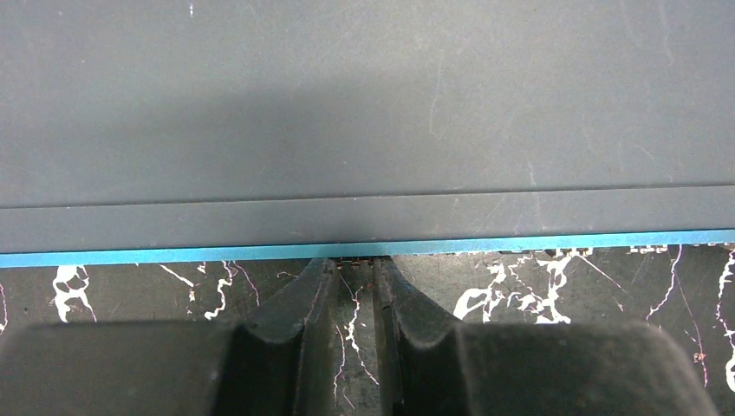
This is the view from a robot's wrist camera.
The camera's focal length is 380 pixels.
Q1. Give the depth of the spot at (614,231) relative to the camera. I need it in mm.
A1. 125

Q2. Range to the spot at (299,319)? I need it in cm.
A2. 8.0

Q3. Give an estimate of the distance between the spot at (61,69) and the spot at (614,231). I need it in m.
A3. 0.182

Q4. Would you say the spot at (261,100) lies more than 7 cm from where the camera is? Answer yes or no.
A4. Yes

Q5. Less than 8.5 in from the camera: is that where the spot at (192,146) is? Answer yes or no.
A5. Yes

